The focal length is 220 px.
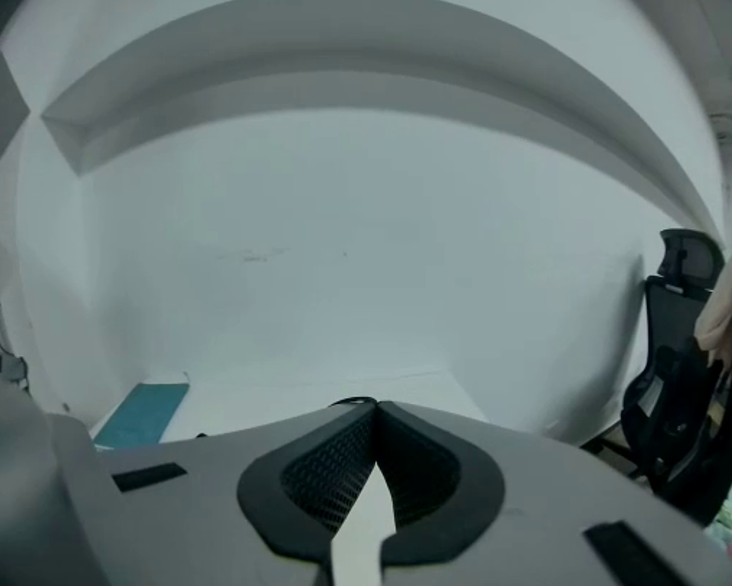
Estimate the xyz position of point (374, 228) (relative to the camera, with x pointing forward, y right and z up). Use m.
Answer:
(0.363, 0.014, 0.110)

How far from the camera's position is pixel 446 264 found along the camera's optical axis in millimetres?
387

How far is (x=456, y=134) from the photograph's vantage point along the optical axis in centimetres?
32.0

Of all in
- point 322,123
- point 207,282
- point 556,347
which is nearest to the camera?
point 322,123

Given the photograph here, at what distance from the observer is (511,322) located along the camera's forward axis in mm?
428

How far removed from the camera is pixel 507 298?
412mm

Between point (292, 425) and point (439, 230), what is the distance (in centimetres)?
37.1

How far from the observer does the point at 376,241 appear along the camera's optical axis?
1.213ft

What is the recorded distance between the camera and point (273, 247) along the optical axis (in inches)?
14.32

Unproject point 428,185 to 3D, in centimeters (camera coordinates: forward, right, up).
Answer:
(34.6, 10.5, 18.7)

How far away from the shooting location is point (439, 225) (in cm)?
36.7

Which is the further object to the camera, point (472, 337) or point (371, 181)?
point (472, 337)

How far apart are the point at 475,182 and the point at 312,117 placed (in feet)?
1.011

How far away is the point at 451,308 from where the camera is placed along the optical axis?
0.411 metres

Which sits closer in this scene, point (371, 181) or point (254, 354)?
point (371, 181)

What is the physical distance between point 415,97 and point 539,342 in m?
0.609

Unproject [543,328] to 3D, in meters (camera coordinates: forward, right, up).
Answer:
(0.439, 0.436, -0.090)

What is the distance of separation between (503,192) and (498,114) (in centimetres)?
16.0

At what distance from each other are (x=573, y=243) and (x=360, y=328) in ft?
1.770

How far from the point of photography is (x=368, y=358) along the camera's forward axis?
430 millimetres

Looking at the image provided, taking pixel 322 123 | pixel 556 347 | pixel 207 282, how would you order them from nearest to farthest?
pixel 322 123
pixel 207 282
pixel 556 347

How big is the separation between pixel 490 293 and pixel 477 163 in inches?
10.12
